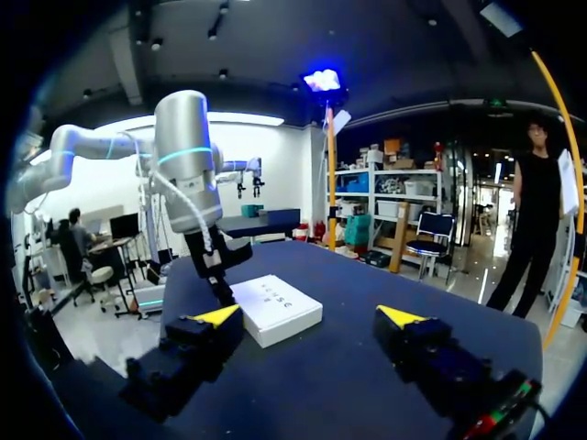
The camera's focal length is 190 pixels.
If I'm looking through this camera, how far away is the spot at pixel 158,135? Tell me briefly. Looks like 0.20 m.
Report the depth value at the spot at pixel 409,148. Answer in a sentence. The camera is 2.20 m from the spot at pixel 409,148.
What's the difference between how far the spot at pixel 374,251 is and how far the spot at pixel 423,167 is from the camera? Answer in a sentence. Depth difference is 0.75 m.
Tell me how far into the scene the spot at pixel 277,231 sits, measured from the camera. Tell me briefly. 1.71 m or so.
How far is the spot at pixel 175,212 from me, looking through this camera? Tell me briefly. Somewhere near 0.24 m.
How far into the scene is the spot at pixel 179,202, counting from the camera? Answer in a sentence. Its depth is about 0.23 m.
